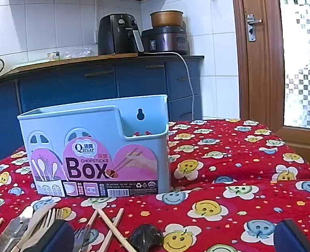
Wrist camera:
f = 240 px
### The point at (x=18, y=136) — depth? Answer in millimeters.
774 mm

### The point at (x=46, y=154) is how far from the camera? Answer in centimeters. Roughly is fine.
28 cm

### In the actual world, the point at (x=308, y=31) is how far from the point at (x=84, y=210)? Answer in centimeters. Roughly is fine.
150 cm

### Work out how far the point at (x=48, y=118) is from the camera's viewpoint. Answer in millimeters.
269 mm

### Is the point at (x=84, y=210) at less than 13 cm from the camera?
no

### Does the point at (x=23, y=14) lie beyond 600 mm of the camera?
yes

